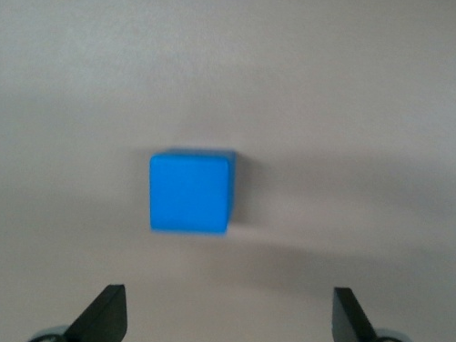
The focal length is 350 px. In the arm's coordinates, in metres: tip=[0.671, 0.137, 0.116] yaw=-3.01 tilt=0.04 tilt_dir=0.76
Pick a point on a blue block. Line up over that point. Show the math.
Blue block: at (190, 180)
Going straight down, the gripper lands at: (246, 223)
Gap right in the image ≈ -0.031 m
Gap up in the image ≈ 0.043 m
Image right, in the arm's axes = (cos(yaw), sin(yaw)) = (cos(-3.01), sin(-3.01)) = (-0.991, -0.131)
Image up, in the arm's axes = (-sin(yaw), cos(yaw)) = (0.131, -0.991)
Move = gap right × image right + gap up × image up = -0.031 × (-0.991, -0.131) + 0.043 × (0.131, -0.991) = (0.036, -0.039) m
New position = tip + move = (0.671, 0.137) + (0.036, -0.039) = (0.707, 0.098) m
Distance to move = √(0.036² + (-0.039)²) = 0.053 m
Lined up before moving (within 0.02 m)? 0.053 ≥ 0.02, so no
